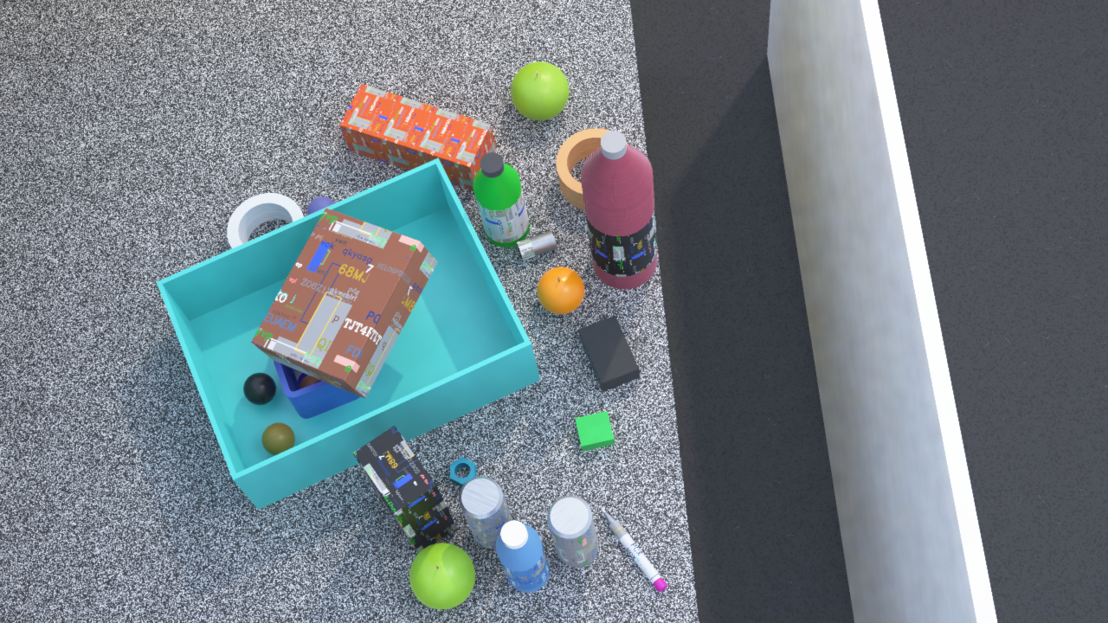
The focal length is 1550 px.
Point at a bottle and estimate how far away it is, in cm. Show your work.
Pixel: (500, 202)
Opposite edges: (477, 204), (523, 194)
Apparent span = √((523 - 477)² + (204 - 194)²) = 47 px
Real span ≈ 6.1 cm
Depth = focal length × real span / apparent span = 1550 × 6.1 / 47 = 201.2 cm
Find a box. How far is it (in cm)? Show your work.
Pixel: (345, 302)
Opposite edges: (306, 373), (383, 228)
Apparent span = √((383 - 306)² + (373 - 228)²) = 164 px
Real span ≈ 20.6 cm
Depth = focal length × real span / apparent span = 1550 × 20.6 / 164 = 194.7 cm
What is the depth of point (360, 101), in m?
2.159
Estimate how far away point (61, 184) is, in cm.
222.9
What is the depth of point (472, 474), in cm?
197.4
